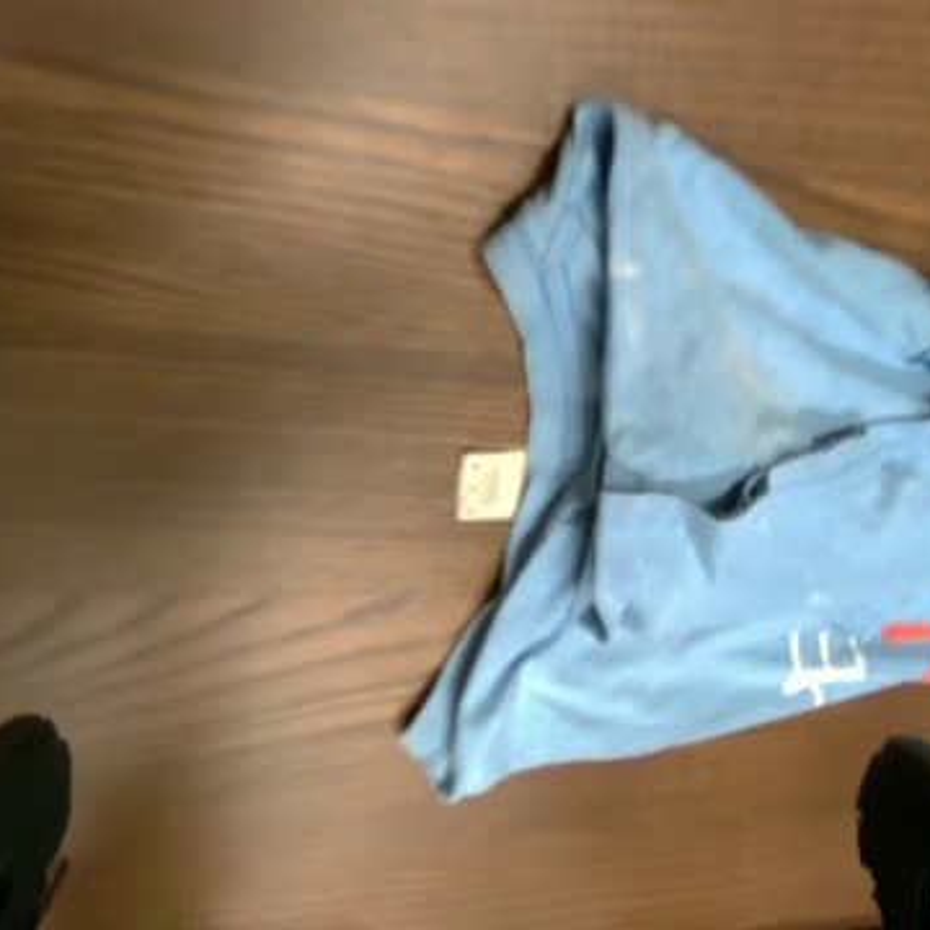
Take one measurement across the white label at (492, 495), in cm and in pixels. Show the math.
Real size ≈ 2.5 cm
Edges: (492, 453), (492, 520)
Size in pixels = 520 - 453 = 67 px
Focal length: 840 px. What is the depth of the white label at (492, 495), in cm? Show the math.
Depth = focal length · real size / size in pixels = 840 · 2.5 / 67 = 31.3 cm
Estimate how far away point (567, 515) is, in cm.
30.0
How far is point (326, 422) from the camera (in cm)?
27.8
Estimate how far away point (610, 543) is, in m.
0.280
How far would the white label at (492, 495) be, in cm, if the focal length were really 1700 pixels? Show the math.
Depth = focal length · real size / size in pixels = 1700 · 2.5 / 67 = 63.4 cm
